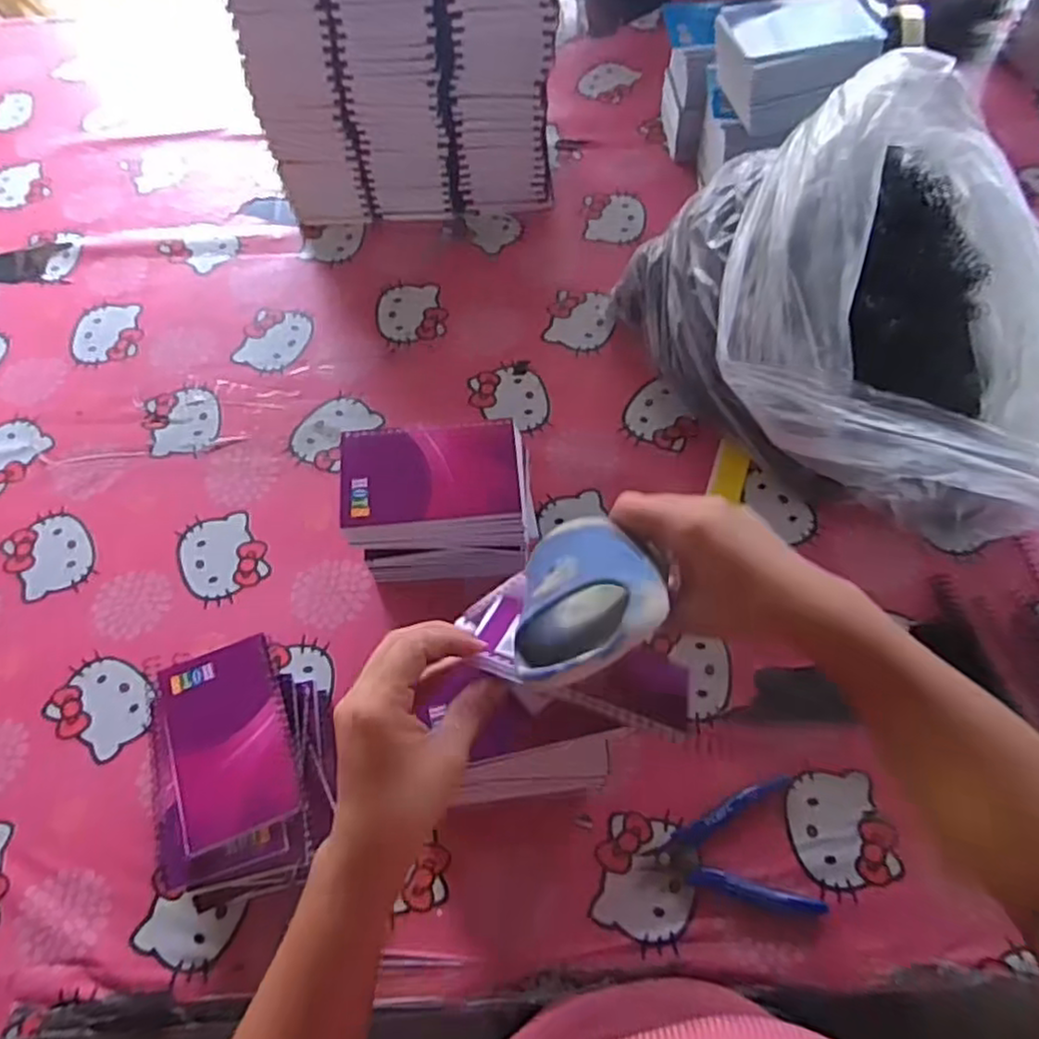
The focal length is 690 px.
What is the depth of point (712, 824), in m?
0.47
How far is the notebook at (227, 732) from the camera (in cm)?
47.7
